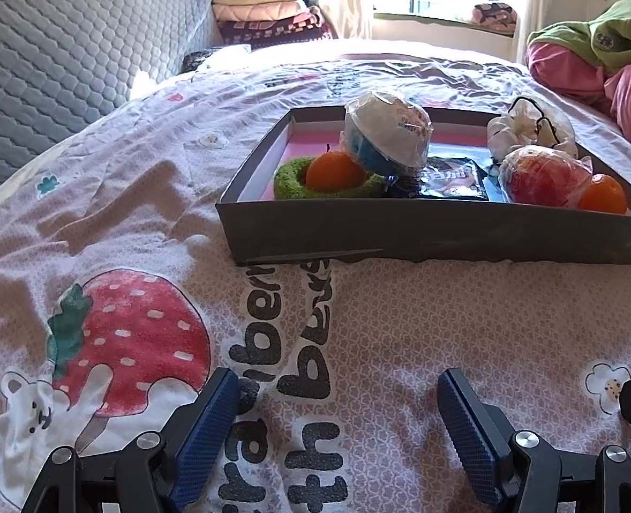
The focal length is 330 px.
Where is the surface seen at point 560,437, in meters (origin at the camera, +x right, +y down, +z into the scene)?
(0.097, 0.070, 0.090)

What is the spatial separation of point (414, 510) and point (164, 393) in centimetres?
10.6

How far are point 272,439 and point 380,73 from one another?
0.702 metres

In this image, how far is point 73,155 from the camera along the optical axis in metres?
0.395

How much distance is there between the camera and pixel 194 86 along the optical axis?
0.617m

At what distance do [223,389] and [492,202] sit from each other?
14.8cm

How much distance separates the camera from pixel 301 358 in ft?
0.421

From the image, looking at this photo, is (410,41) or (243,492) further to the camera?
(410,41)

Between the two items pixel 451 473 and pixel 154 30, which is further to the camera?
pixel 154 30

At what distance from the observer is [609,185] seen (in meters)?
0.163

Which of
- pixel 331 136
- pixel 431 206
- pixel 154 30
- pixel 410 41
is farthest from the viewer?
pixel 410 41

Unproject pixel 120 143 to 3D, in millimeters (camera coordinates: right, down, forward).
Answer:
(-278, -164, 394)

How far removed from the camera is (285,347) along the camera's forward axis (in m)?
0.138

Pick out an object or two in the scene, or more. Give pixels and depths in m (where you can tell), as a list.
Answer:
- wrapped red fruit [542,176]: 0.156 m
- orange [333,170]: 0.199 m
- grey padded headboard [25,68]
- grey cardboard tray [433,235]: 0.164 m
- dark snack packet [449,178]: 0.183 m
- wrapped white-and-blue bowl [387,133]: 0.155 m

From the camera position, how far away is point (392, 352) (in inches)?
5.16

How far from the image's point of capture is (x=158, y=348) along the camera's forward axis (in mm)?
133

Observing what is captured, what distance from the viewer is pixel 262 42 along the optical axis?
160.5 cm

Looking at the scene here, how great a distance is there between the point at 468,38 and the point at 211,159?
302.4 centimetres
